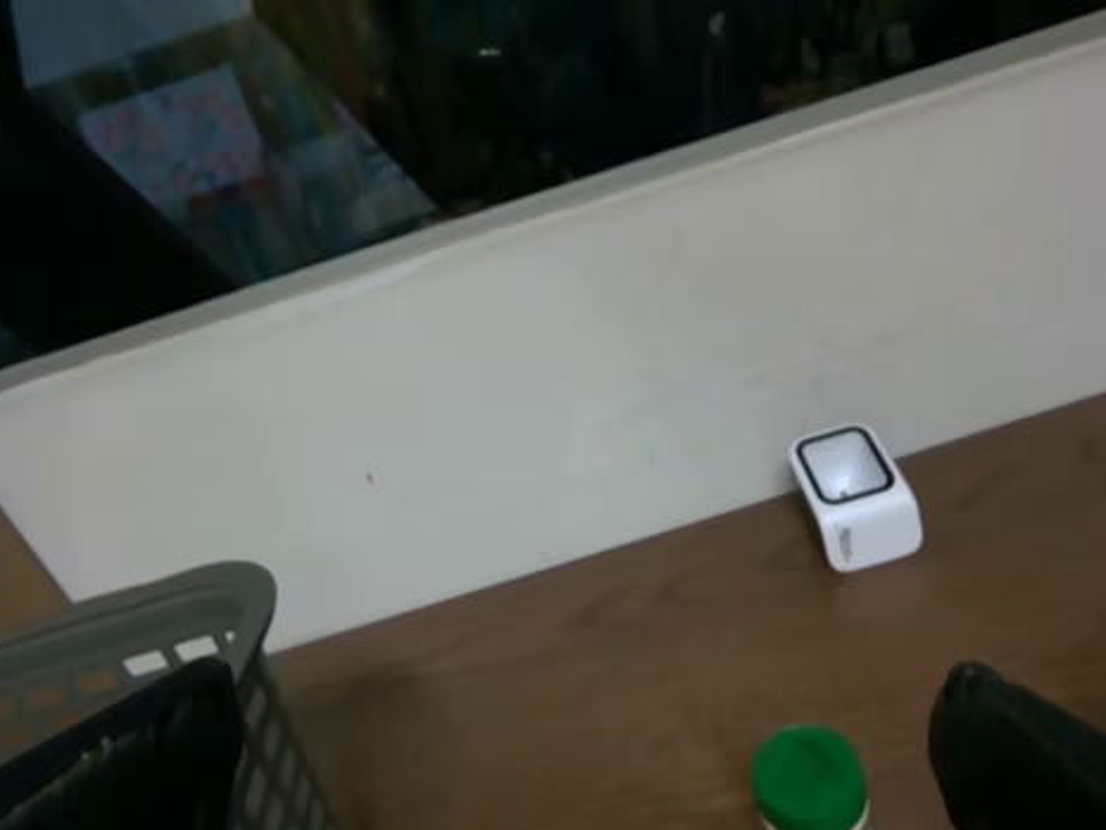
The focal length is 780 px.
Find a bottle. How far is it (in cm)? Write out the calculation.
Location: (807, 771)
Edges: (755, 790), (866, 790)
Span in pixels = 866 - 755 = 111 px
Physical span ≈ 6.3 cm
Distance from the camera = focal length * physical span / span in pixels = 780 * 6.3 / 111 = 44.3 cm
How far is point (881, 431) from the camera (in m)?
0.82
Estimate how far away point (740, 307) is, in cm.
74.5
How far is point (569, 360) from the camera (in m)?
0.75
